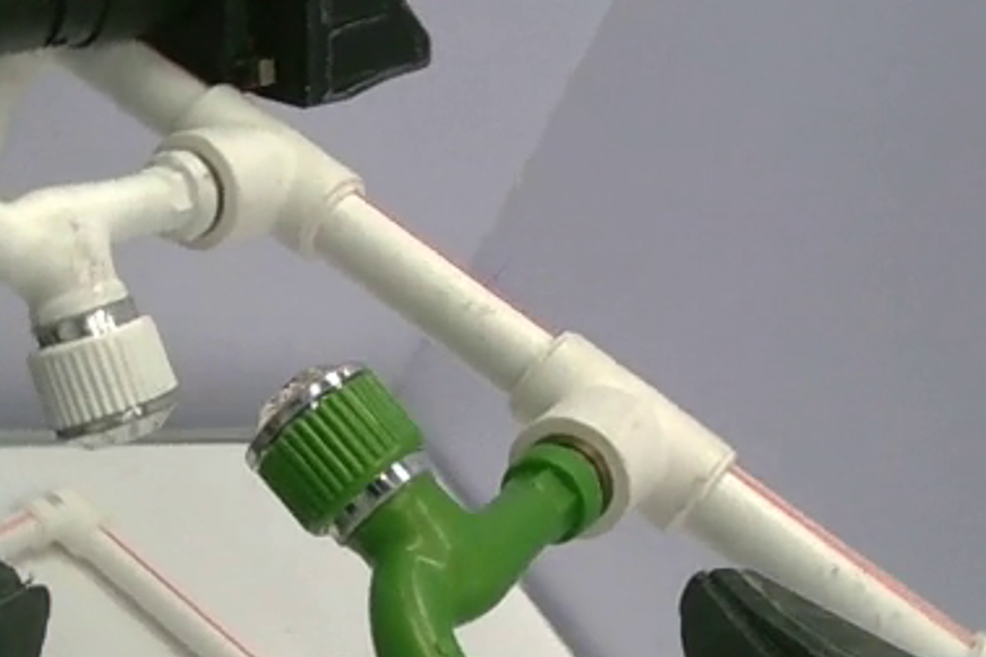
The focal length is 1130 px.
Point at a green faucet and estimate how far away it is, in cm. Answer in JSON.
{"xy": [335, 452], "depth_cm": 26.0}
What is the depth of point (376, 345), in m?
1.032
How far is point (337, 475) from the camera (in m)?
0.260
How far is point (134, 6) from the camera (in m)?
0.361
